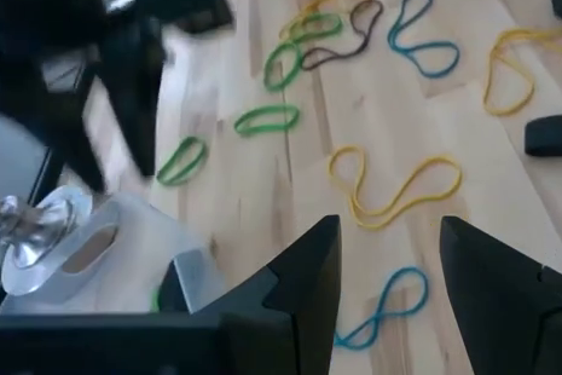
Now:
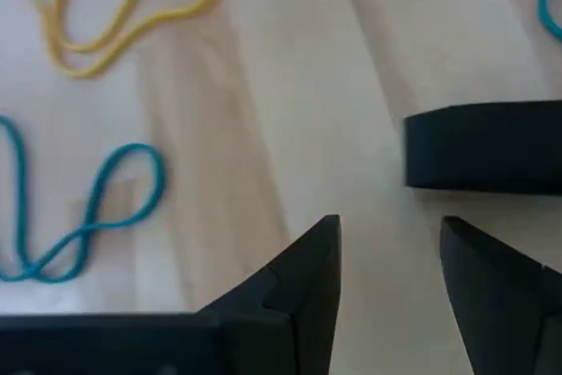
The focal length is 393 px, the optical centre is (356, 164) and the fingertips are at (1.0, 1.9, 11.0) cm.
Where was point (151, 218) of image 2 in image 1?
[420, 312]
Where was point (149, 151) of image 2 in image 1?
[418, 273]
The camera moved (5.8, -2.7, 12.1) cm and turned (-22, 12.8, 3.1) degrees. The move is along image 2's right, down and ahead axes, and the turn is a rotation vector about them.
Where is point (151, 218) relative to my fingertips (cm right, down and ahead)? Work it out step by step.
In image 1: (420, 312)
Lens distortion: small
Without the rotation = (420, 312) rotated by (22, -12.8, -3.1) degrees = (333, 152)
Parallax in x = 333 - 151 = 182 px
Pixels from centre = 333 - 356 = -23 px
Depth = (focal length * move right - pixels from centre * move ahead) / parallax = (393 * 5.8 - (-23) * 12.1) / 182 = (2279.4 - (-278.3)) / 182 = 2557.7 / 182 = 14.1 cm
Right of the camera = (x - centre x) * depth / focal length = (151 - 356) * 14.1 / 393 = -7.4 cm
Down from the camera = (y - centre y) * depth / focal length = (218 - 164) * 14.1 / 393 = 1.9 cm
From the fingertips = (right, down, depth) - fingertips = (-7.4, 1.9, 14.1) - (1.0, 1.9, 11.0) = (-8.4, 0.0, 3.1) cm
Between the fingers? no
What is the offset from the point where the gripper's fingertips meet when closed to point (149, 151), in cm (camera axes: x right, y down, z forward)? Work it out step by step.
In image 1: (418, 273)
Lens distortion: small
Without the rotation = (418, 273) rotated by (22, -12.8, -3.1) degrees = (330, 117)
Parallax in x = 330 - 149 = 181 px
Pixels from centre = 330 - 356 = -26 px
Depth = (focal length * move right - pixels from centre * move ahead) / parallax = (393 * 5.8 - (-26) * 12.1) / 181 = (2279.4 - (-314.6)) / 181 = 2594 / 181 = 14.3 cm
Right of the camera = (x - centre x) * depth / focal length = (149 - 356) * 14.3 / 393 = -7.5 cm
Down from the camera = (y - centre y) * depth / focal length = (151 - 164) * 14.3 / 393 = -0.5 cm
From the fingertips = (right, down, depth) - fingertips = (-7.5, -0.5, 14.3) - (1.0, 1.9, 11.0) = (-8.5, -2.4, 3.3) cm
Between the fingers? no
